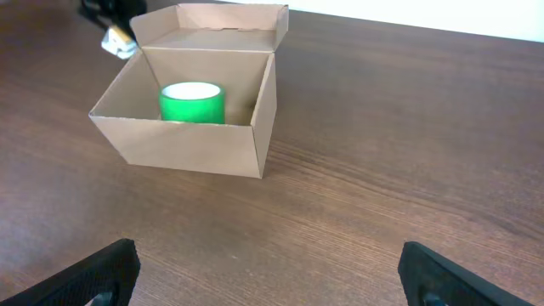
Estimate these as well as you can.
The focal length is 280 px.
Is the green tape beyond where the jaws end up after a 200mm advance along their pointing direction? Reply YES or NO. YES.
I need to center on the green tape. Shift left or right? Left.
